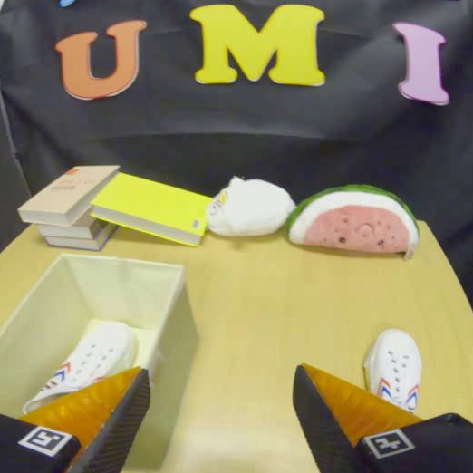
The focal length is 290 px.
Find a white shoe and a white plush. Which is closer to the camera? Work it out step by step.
White shoe: pixel (393, 364), depth ≈ 32.1 cm
White plush: pixel (252, 206), depth ≈ 61.0 cm
Comparison: 32.1 < 61.0
Answer: white shoe
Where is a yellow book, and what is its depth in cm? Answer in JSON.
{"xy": [139, 203], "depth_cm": 63.9}
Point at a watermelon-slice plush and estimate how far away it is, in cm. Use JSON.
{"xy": [352, 217], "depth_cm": 56.0}
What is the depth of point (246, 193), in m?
0.615
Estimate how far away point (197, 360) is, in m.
0.408
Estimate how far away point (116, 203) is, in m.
0.612
